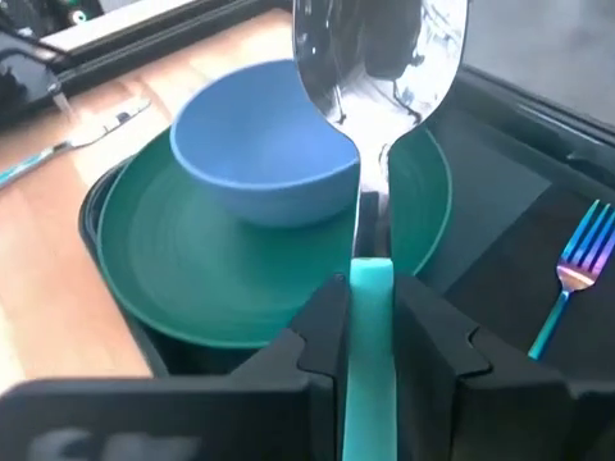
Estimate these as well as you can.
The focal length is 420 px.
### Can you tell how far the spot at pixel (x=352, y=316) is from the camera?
97 mm

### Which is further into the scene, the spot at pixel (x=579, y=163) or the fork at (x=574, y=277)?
The spot at pixel (x=579, y=163)

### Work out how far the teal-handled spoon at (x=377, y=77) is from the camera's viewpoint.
129 mm

